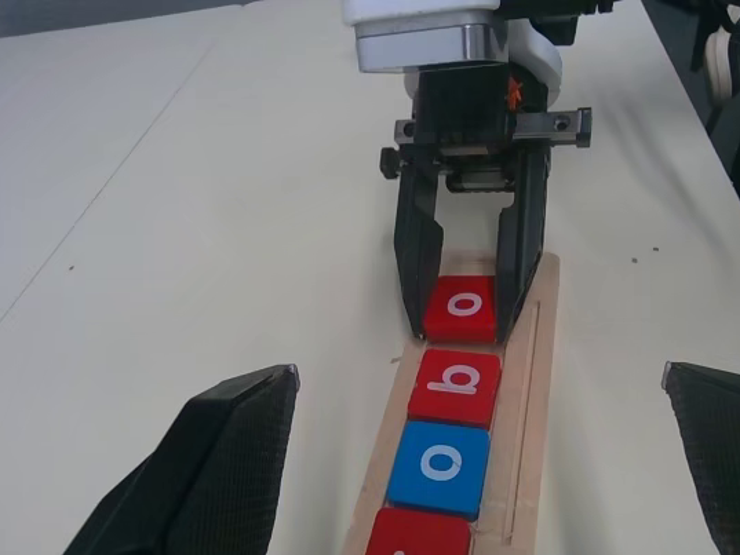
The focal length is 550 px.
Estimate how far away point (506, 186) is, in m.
0.231
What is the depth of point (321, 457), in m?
0.204
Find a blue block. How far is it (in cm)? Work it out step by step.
Position in the image: (440, 467)
Opposite edges: (396, 459), (484, 476)
Size in the image = sqrt((484 - 396)**2 + (476 - 459)**2) = 90 px
True size ~ 3.0 cm
Depth = focal length * true size / size in the image = 550 * 3.0 / 90 = 18.3 cm
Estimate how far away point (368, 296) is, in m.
0.254
